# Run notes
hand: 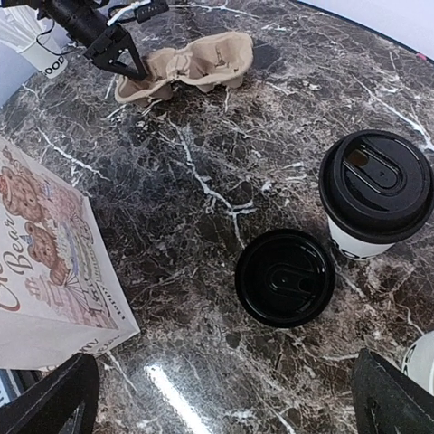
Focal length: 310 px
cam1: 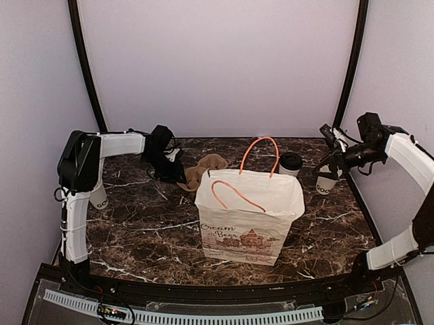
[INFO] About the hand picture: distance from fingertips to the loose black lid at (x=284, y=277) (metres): 0.196
